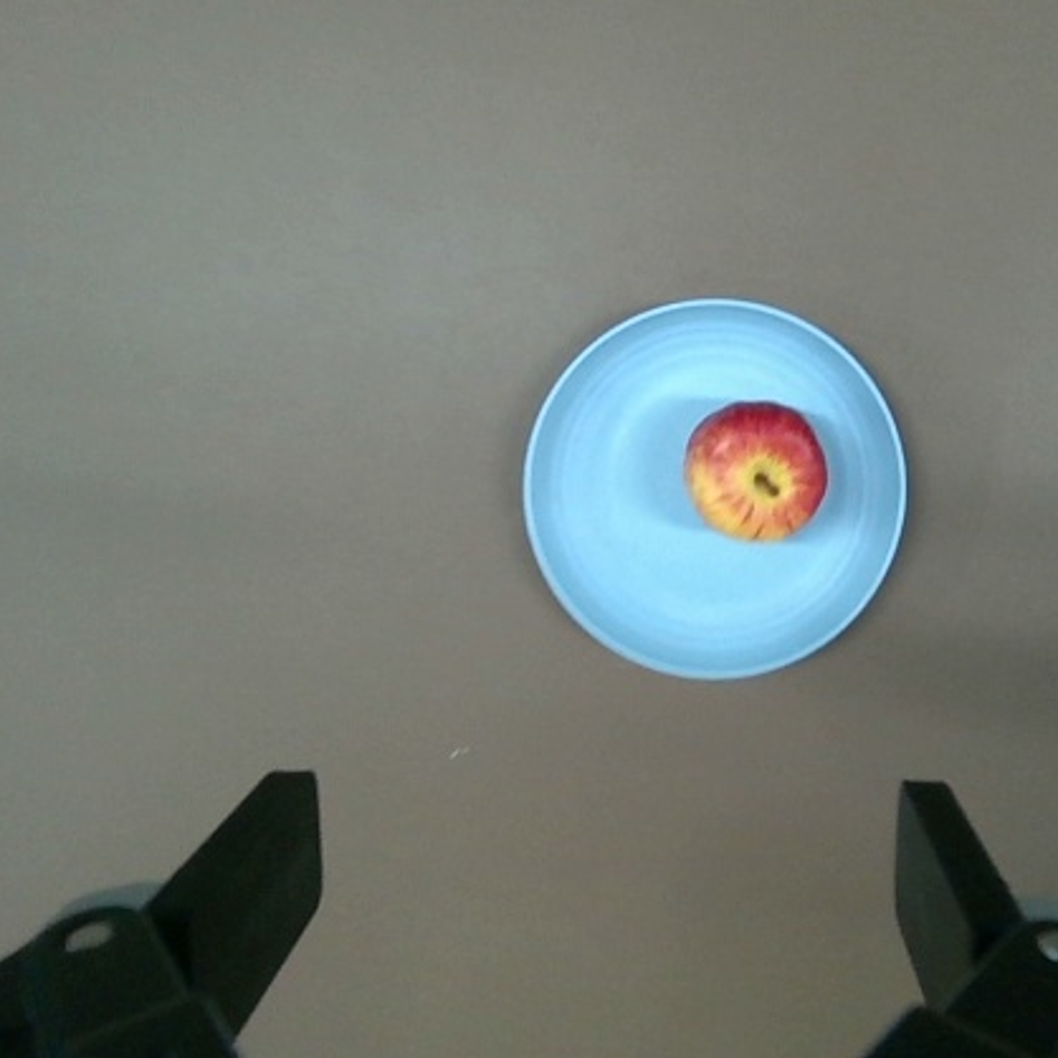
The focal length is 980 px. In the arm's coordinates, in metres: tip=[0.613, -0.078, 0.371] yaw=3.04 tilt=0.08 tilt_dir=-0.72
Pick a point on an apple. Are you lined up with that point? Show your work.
Apple: at (755, 461)
Where the gripper would land: (696, 550)
Offset right in the picture: about 0.031 m
Offset up in the picture: about 0.050 m
Picture right, in the arm's axes = (cos(yaw), sin(yaw)) = (cos(3.04), sin(3.04)) = (-0.995, 0.101)
Picture up, in the arm's axes = (-sin(yaw), cos(yaw)) = (-0.101, -0.995)
Move = offset right * picture right + offset up * picture up = 0.031 * (-0.995, 0.101) + 0.050 * (-0.101, -0.995) = (-0.036, -0.047) m
Target = tip + move = (0.613, -0.078) + (-0.036, -0.047) = (0.577, -0.125) m
Distance to move = sqrt((-0.036)^2 + (-0.047)^2) = 0.059 m
Lined up (within 0.02 m)? 0.059 >= 0.02, so no
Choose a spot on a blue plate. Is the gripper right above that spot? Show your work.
Blue plate: at (694, 601)
Where the gripper would land: (696, 550)
Offset right in the picture: about -0.001 m
Offset up in the picture: about -0.027 m
Picture right, in the arm's axes = (cos(yaw), sin(yaw)) = (cos(3.04), sin(3.04)) = (-0.995, 0.101)
Picture up, in the arm's axes = (-sin(yaw), cos(yaw)) = (-0.101, -0.995)
Move = offset right * picture right + offset up * picture up = -0.001 * (-0.995, 0.101) + (-0.027) * (-0.101, -0.995) = (0.004, 0.027) m
Target = tip + move = (0.613, -0.078) + (0.004, 0.027) = (0.617, -0.051) m
Distance to move = sqrt(0.004^2 + 0.027^2) = 0.027 m
Lined up (within 0.02 m)? 0.027 >= 0.02, so no
